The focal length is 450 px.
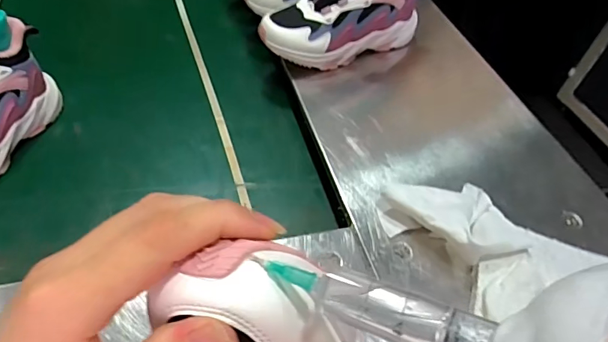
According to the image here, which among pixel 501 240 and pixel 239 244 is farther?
pixel 501 240

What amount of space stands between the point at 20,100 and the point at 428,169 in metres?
0.486

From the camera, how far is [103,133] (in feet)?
1.848

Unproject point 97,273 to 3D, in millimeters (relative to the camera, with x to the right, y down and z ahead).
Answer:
(-68, 34, 140)

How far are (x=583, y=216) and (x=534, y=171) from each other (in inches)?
2.72

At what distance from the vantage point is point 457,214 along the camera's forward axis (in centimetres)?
44.8

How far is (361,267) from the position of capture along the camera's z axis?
437mm

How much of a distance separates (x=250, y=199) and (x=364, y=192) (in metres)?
0.129

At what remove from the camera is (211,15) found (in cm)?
77.3

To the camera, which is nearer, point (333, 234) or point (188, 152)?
point (333, 234)

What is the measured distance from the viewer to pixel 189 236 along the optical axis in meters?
0.149

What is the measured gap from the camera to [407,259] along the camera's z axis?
44.9cm

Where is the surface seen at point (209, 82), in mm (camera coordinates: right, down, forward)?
(-140, -128, 642)

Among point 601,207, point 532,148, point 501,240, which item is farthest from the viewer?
point 532,148

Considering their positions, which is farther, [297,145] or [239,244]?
[297,145]

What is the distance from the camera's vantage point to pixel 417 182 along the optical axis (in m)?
0.524

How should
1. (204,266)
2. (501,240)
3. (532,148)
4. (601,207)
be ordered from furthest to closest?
(532,148)
(601,207)
(501,240)
(204,266)

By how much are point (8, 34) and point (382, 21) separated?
47.3 centimetres

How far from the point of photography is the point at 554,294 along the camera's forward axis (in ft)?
0.401

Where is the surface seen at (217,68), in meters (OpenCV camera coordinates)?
(-0.135, -0.156, 0.671)

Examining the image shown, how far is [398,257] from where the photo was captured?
0.449 metres

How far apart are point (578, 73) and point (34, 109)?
69.87 inches

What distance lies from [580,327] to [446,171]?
0.434m
